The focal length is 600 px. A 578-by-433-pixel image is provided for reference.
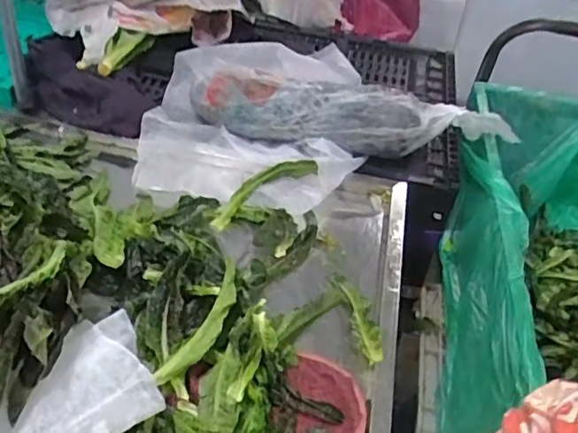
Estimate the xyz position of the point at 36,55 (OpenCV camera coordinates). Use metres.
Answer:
(-0.366, -0.234, 0.878)

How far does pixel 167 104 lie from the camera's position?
36.41 inches

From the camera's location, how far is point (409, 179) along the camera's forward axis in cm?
80.3

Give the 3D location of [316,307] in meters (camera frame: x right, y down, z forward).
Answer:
(0.029, 0.097, 0.640)

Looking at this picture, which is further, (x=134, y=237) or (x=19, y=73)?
(x=19, y=73)

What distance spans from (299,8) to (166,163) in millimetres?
498

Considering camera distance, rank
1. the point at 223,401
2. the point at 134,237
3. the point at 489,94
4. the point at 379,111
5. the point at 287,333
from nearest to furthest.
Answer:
the point at 223,401 < the point at 287,333 < the point at 134,237 < the point at 379,111 < the point at 489,94

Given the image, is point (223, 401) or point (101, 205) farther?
point (101, 205)

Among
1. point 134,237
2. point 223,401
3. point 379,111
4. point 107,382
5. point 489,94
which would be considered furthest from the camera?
point 489,94

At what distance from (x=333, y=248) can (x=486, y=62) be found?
0.663 meters

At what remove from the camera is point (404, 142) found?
802 mm

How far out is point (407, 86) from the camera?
43.23 inches

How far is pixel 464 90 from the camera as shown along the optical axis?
1.241m

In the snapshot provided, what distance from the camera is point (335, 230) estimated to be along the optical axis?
0.728m

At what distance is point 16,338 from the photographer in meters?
0.359

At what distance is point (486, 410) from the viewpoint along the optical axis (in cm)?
64.4

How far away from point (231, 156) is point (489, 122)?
349 mm

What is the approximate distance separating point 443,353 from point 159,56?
60.5cm

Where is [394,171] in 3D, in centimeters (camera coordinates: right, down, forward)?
(14.0, -5.9, 80.4)

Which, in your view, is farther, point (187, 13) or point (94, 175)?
point (187, 13)

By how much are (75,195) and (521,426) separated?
21.87 inches

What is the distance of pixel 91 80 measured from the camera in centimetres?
87.2

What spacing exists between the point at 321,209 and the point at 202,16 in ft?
1.425
